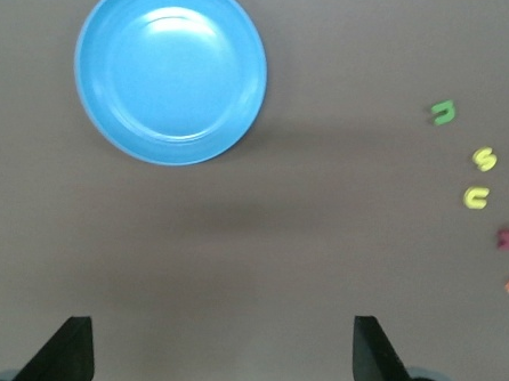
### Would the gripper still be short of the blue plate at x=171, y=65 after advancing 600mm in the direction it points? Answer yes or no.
No

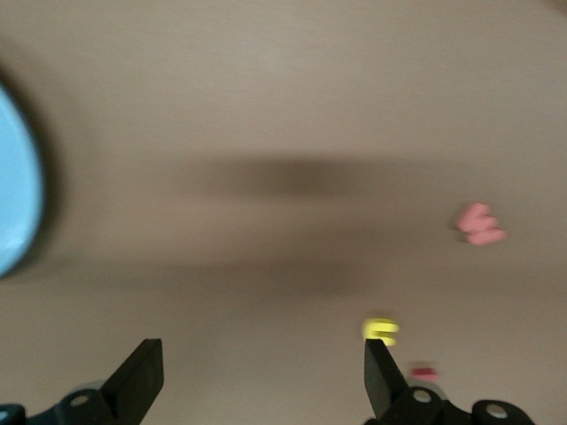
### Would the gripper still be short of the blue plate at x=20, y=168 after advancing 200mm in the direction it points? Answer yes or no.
No

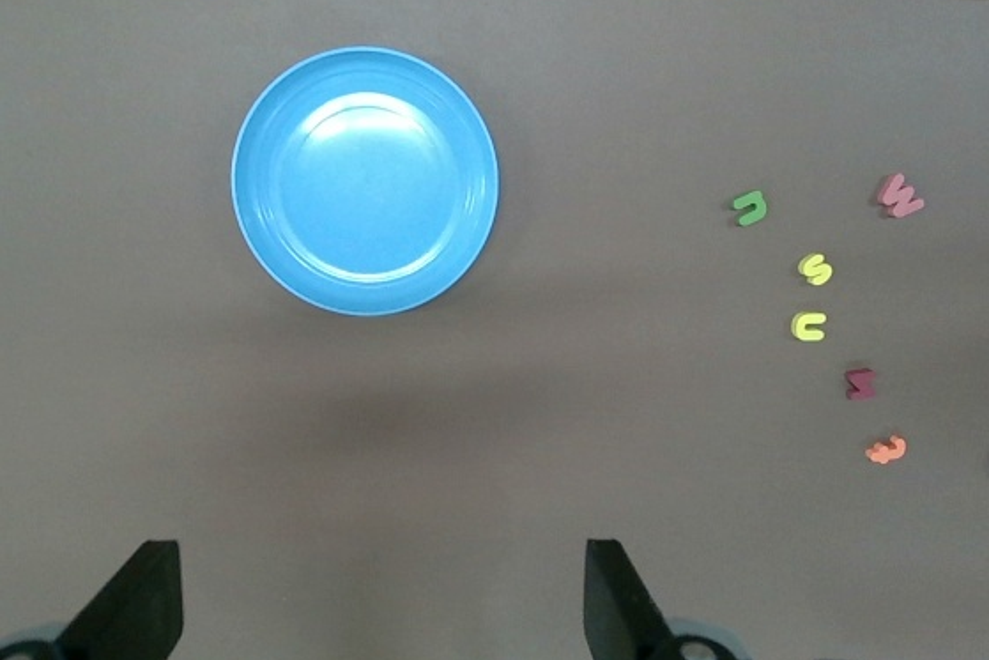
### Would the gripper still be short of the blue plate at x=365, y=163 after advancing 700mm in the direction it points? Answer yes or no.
No

